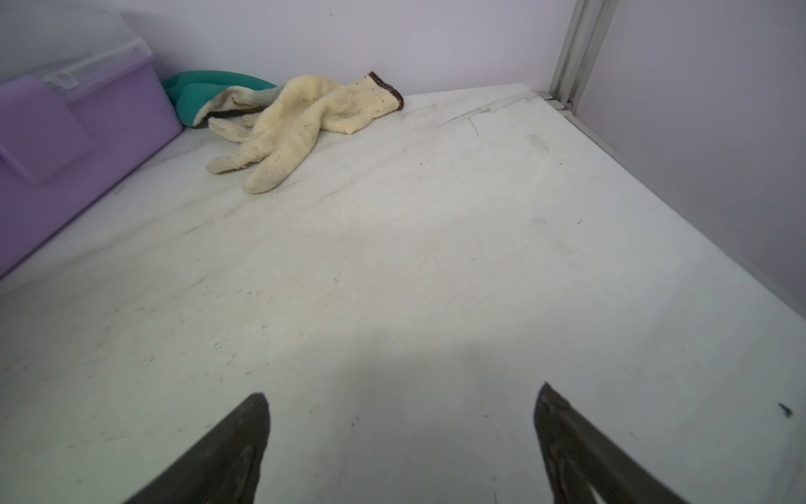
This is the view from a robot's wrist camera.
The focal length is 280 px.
Estimate the straight-line distance from the gripper tips to the glove at x=288, y=127.

0.312 m

